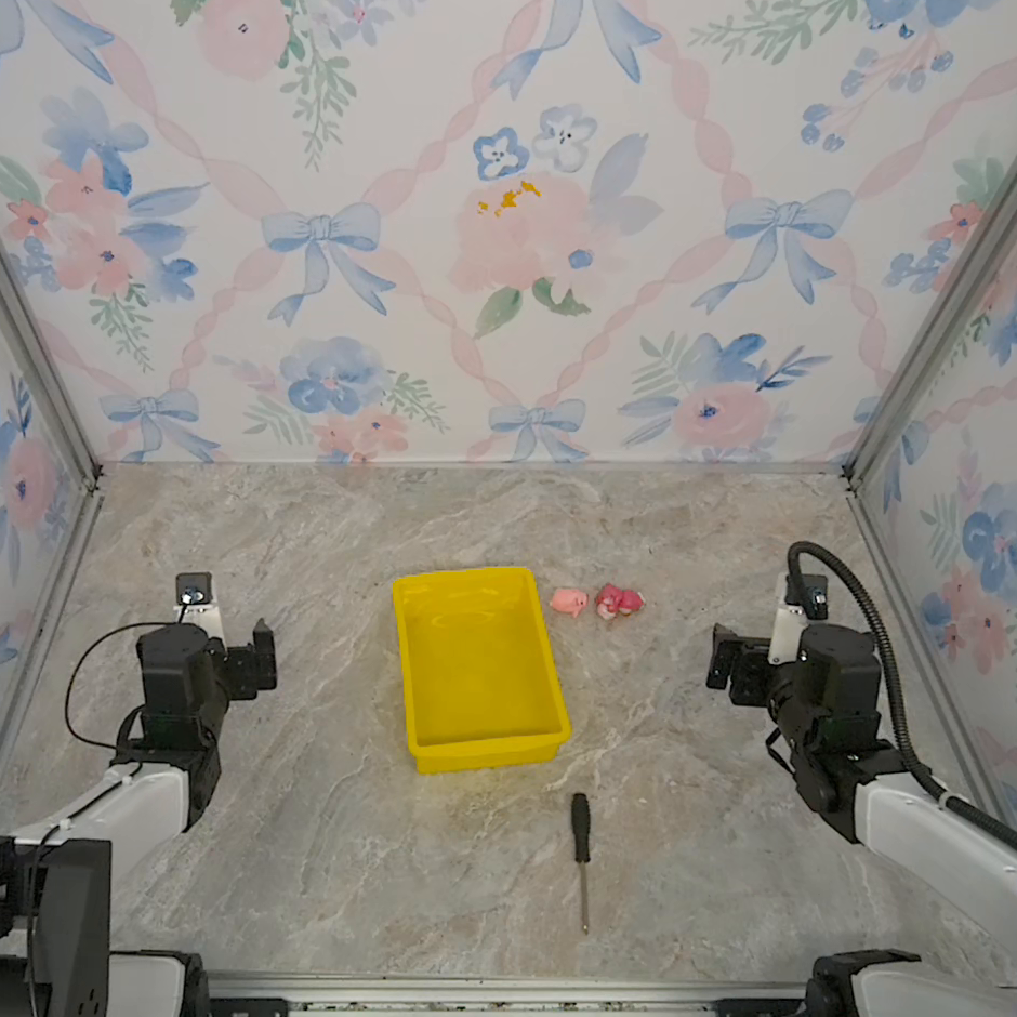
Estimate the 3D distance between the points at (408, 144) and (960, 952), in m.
1.02
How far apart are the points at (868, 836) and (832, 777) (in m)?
0.05
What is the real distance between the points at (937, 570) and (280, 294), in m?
0.94
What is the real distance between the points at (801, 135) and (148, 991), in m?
1.04
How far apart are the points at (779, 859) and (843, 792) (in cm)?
27.3
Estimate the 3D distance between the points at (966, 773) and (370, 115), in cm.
100.8
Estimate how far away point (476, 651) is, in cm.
94.9
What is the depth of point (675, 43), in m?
0.82
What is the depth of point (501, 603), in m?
1.06
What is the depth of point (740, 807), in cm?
90.2
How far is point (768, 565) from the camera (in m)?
1.11
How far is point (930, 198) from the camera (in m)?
0.94
